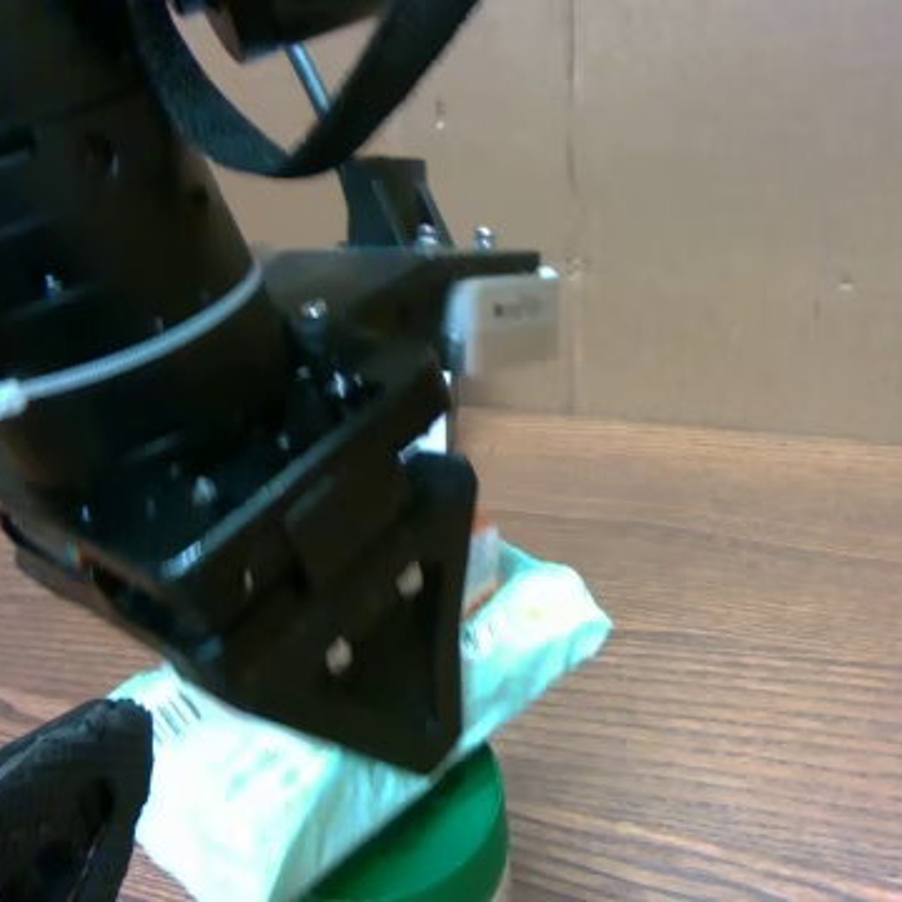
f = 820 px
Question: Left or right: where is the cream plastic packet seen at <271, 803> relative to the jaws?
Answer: Left.

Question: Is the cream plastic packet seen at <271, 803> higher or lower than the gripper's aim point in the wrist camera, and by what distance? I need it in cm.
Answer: Down by 6.4 cm.

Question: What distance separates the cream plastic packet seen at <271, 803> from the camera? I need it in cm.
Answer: 16.6 cm.

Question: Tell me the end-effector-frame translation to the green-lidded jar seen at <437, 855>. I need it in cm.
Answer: Left by 2.5 cm, down by 10.2 cm, forward by 6.7 cm.

